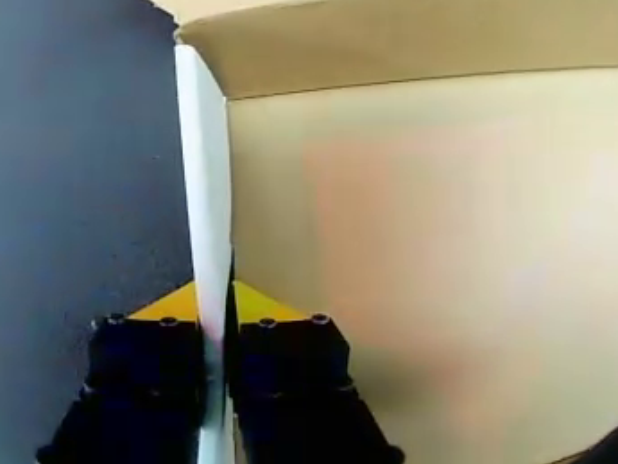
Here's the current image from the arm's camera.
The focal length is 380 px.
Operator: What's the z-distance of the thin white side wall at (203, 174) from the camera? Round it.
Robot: around 3 in
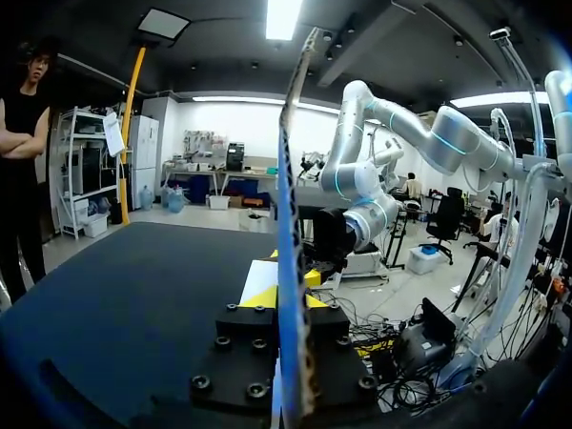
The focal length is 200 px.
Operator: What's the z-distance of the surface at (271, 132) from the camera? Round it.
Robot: around 181 in
